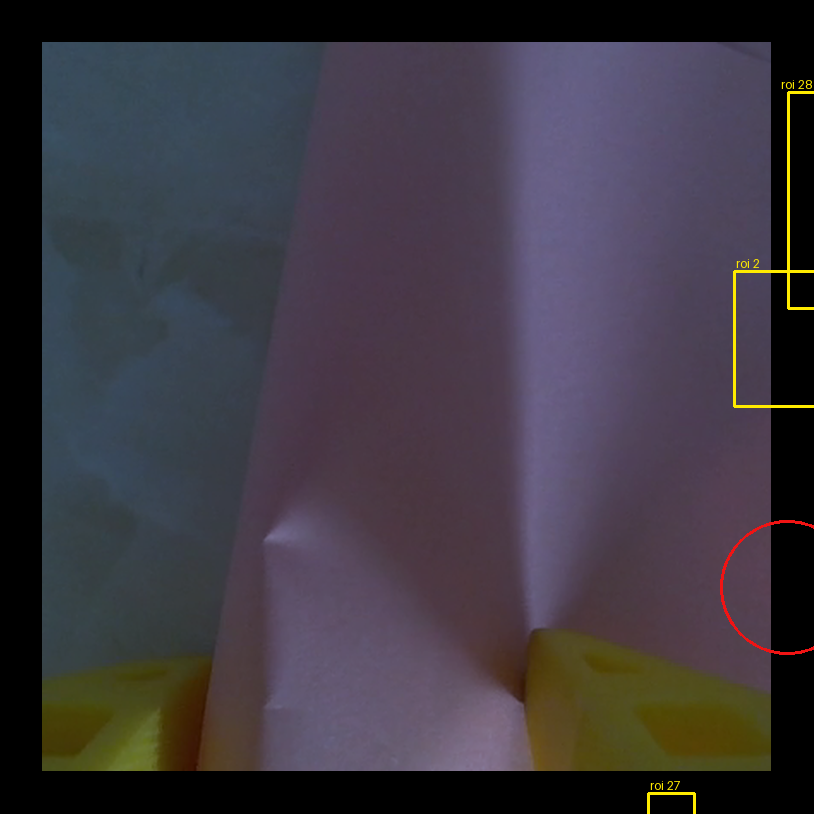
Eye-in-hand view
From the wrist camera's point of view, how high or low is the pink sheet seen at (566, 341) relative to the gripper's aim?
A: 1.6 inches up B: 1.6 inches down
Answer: A: 1.6 inches up
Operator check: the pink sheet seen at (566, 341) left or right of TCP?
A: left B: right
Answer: B: right
